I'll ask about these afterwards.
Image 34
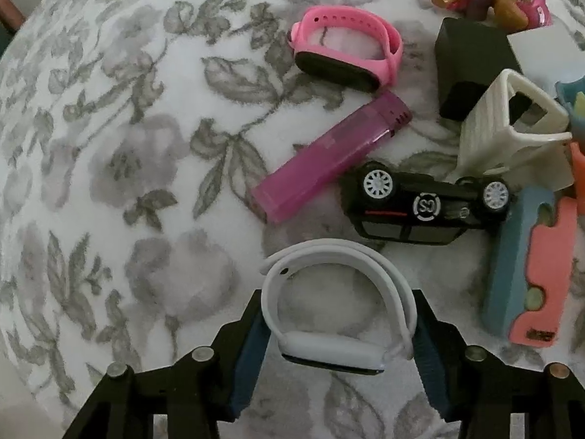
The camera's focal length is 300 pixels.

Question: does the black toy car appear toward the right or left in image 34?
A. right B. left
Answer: A

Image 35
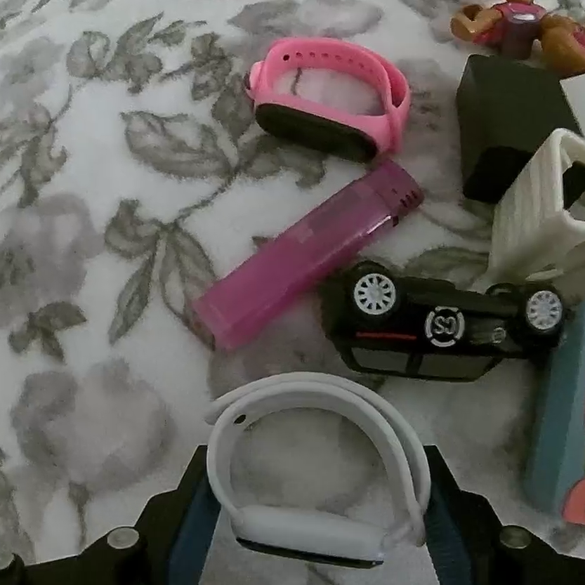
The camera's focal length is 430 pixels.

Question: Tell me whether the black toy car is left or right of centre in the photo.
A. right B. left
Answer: A

